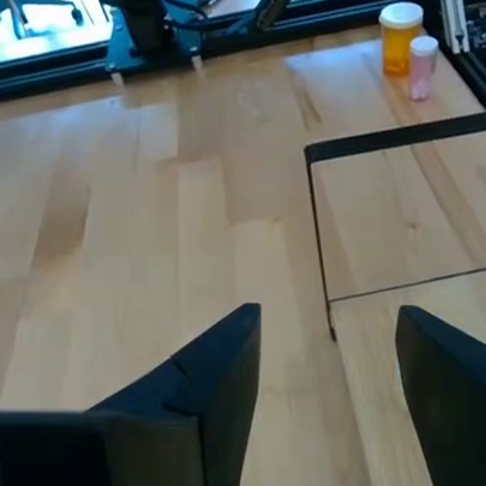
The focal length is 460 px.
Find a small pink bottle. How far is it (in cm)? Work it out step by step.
Location: (424, 44)
Edges: (421, 100), (424, 36)
Apparent span = sqrt((424 - 421)**2 + (100 - 36)**2) = 64 px
Actual span ~ 6.6 cm
Depth = focal length * actual span / apparent span = 460 * 6.6 / 64 = 47.4 cm
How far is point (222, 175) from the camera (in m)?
0.47
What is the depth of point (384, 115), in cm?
50.0
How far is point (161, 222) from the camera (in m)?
0.44
